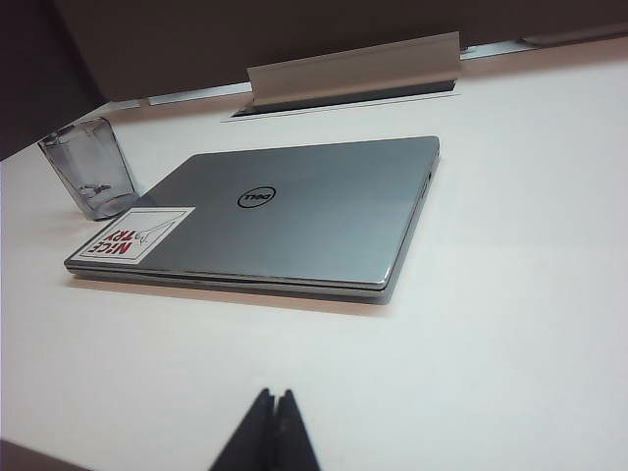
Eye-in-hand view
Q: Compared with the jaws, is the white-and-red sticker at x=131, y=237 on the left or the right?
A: left
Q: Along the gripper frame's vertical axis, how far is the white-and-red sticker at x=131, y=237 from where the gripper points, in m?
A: down: 0.15 meters
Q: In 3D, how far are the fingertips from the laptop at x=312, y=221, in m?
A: roughly 0.29 meters
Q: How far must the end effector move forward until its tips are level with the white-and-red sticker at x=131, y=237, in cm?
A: roughly 30 centimeters
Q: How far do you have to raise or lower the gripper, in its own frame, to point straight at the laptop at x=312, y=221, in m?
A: down: 0.11 meters
